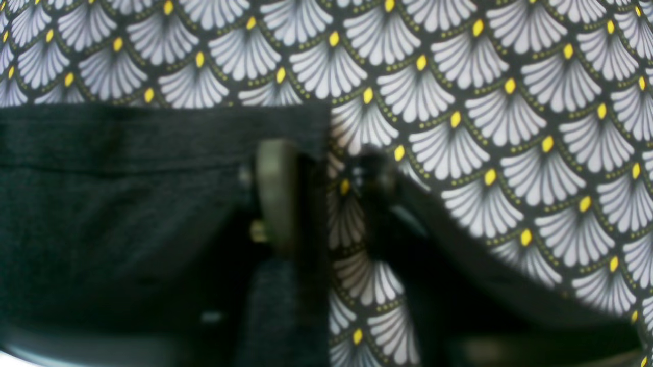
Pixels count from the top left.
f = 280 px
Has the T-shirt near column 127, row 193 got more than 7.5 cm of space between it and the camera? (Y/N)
Y.
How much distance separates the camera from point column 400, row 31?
11.6 cm.
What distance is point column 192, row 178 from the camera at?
10.8 cm.
